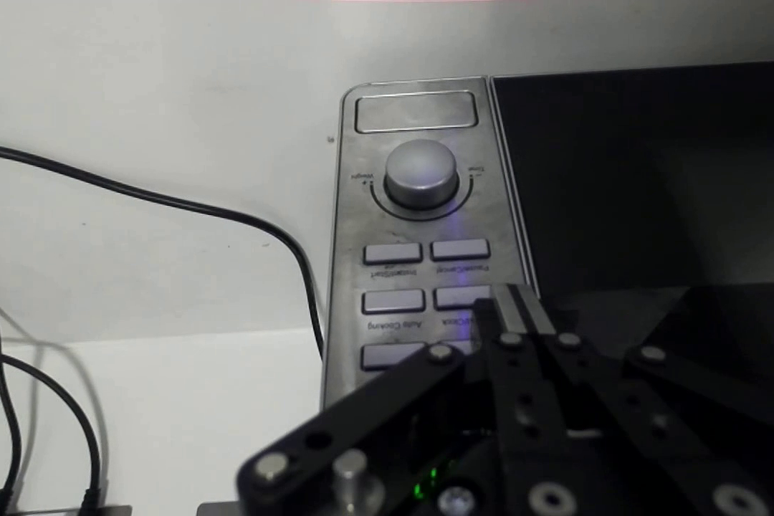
With image rows numbered from the top starting at zero, is the row number of the button near (385, 302) larger than that of the round knob near (421, 174)? yes
If the screen darkens row by row starting at the top, which of the button near (385, 302) or the round knob near (421, 174) goes dark first? the round knob
